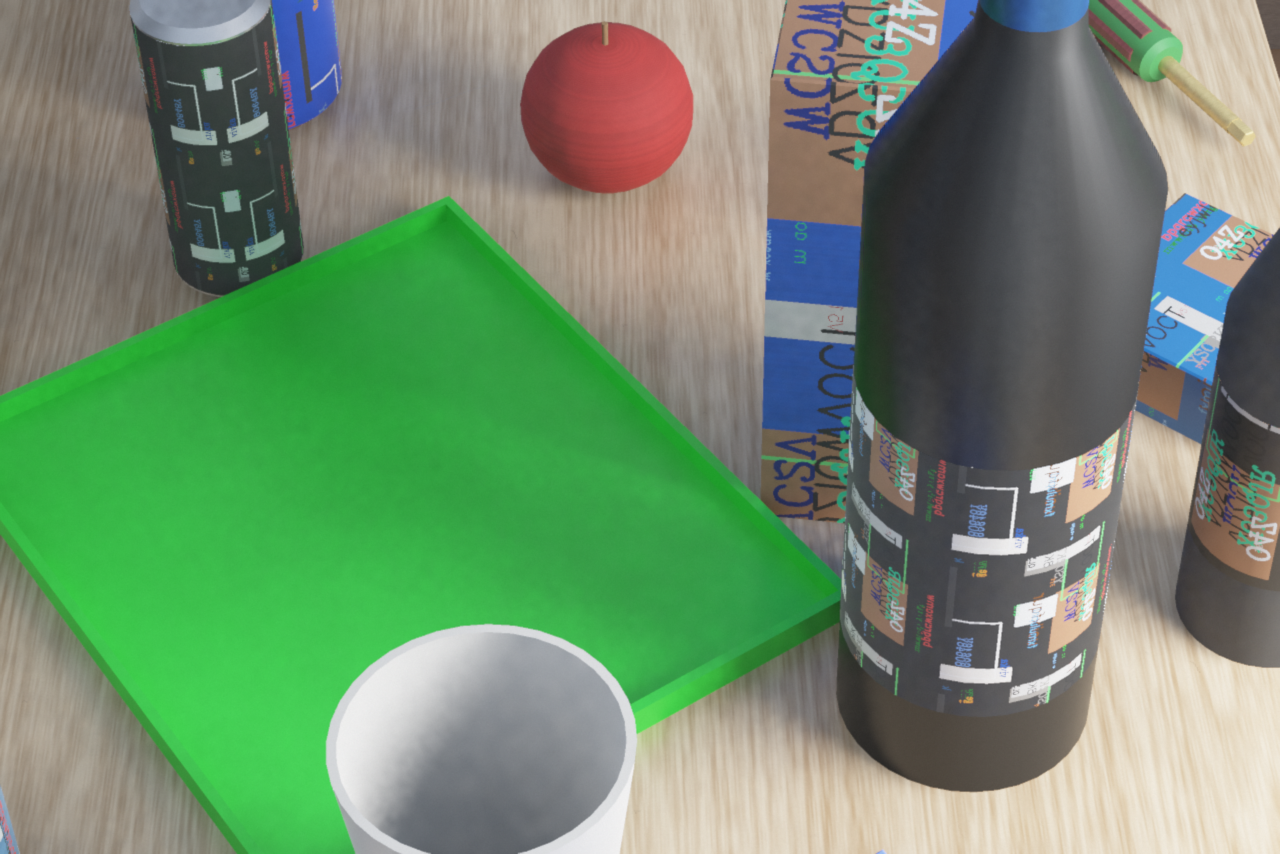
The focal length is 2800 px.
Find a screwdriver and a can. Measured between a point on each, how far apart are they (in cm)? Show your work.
Screwdriver: pixel (1156, 56), depth: about 120.5 cm
Can: pixel (219, 139), depth: about 106.8 cm
Gap across the image: about 38.5 cm
Depth gap = 120.5 - 106.8 = 13.7 cm
Total distance = sqrt(gap across the image^2 + depth gap^2) = sqrt(38.5^2 + 13.7^2) = 40.9 cm
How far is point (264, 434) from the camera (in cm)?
107.0
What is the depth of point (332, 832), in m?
0.935
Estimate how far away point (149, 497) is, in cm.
104.7
